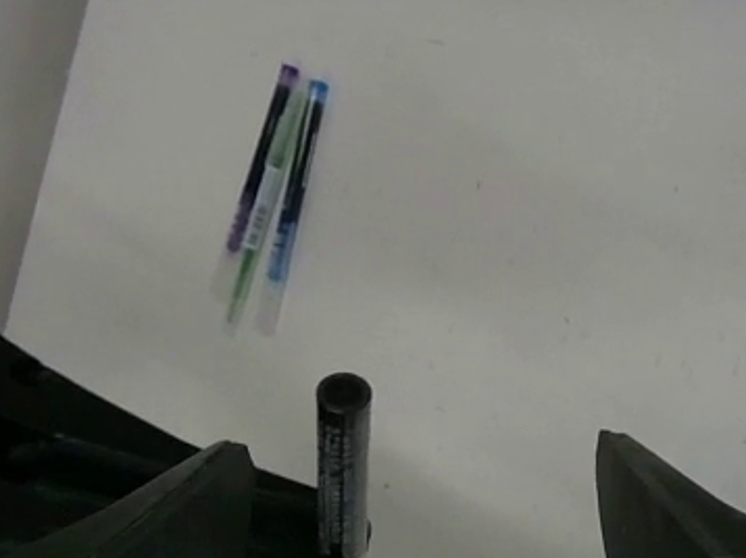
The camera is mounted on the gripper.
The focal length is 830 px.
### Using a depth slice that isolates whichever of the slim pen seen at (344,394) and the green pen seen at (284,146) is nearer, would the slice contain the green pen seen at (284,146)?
no

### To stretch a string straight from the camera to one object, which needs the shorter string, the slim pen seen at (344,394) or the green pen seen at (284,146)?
the slim pen

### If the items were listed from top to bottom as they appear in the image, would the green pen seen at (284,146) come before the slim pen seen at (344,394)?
yes

